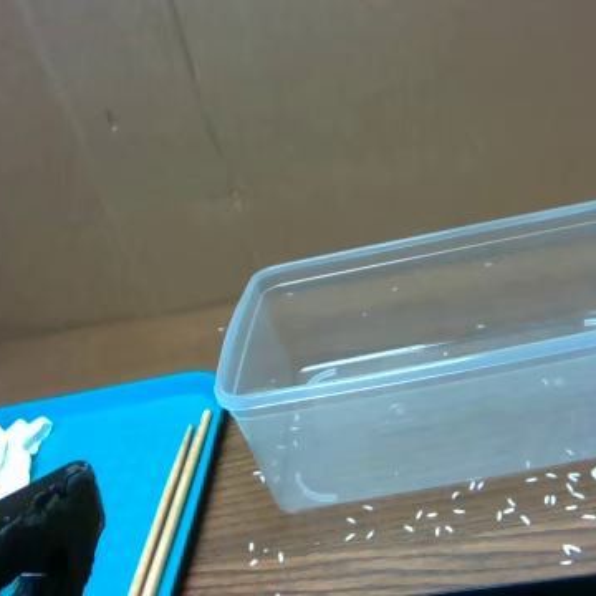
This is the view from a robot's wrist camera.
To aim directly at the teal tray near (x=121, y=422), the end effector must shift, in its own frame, down.
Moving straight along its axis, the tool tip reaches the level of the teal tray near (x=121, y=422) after 30.2 centimetres.
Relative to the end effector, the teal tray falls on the left.
